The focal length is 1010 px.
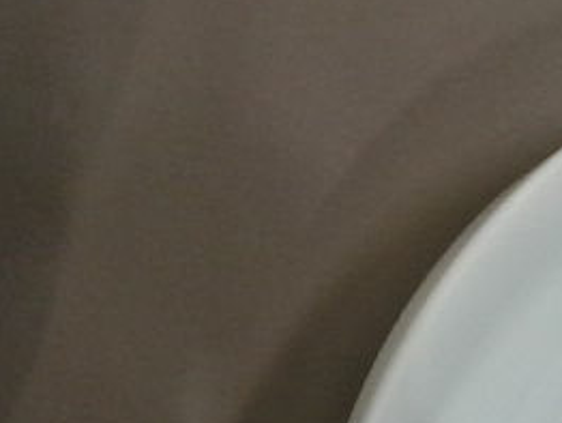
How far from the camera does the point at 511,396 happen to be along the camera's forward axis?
0.531 ft

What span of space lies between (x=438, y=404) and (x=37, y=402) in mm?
59

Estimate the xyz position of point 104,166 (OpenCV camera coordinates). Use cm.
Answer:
(-2.5, -0.6, 14.4)

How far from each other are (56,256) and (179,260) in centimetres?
1.8

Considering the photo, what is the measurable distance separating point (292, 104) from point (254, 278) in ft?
0.088

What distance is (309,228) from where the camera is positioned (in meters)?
0.155

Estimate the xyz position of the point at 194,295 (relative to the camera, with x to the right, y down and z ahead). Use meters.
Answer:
(-0.013, 0.012, 0.150)

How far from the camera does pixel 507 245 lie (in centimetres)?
15.3

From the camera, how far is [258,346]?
6.02 inches

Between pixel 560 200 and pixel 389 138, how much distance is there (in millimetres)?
28

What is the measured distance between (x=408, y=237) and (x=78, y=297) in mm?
52

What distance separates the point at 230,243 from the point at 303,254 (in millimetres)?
12

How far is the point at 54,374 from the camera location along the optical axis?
0.143m

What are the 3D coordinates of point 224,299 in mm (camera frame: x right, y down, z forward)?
(-8, 13, 151)

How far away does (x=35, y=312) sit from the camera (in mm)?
142

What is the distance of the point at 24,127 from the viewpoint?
0.140 meters

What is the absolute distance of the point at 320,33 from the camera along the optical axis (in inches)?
6.07

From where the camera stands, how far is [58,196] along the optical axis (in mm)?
142
